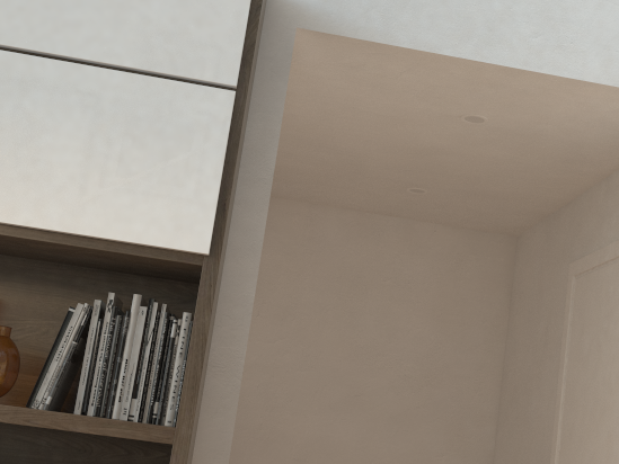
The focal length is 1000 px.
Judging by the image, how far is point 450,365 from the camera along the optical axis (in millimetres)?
4581

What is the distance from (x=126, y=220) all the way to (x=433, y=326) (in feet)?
8.58

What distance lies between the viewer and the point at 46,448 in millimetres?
2437

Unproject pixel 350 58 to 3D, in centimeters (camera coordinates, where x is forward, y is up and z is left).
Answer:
(286, 49, -12)

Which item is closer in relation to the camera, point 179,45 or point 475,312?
point 179,45

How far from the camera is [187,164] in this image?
2.26m

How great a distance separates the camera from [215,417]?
2494mm

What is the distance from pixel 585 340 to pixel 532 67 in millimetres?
1209

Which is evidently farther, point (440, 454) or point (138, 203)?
point (440, 454)

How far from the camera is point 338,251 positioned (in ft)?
15.2

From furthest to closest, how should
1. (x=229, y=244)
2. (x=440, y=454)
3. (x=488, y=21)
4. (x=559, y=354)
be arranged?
(x=440, y=454)
(x=559, y=354)
(x=488, y=21)
(x=229, y=244)

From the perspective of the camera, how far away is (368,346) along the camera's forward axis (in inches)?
180

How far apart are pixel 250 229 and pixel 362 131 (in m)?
1.02

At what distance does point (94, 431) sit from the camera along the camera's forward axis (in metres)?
2.15

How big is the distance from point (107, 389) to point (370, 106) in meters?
1.39

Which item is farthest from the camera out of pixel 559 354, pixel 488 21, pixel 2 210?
pixel 559 354

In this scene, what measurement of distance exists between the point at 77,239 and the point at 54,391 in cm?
34

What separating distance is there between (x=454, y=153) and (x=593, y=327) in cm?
79

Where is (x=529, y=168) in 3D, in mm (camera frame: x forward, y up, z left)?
(3623, 234, -806)

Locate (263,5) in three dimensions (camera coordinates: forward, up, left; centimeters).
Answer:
(247, 55, 11)

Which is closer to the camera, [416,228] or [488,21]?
[488,21]

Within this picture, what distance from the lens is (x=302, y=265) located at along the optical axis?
15.1 ft

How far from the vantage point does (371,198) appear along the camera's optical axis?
4419 millimetres
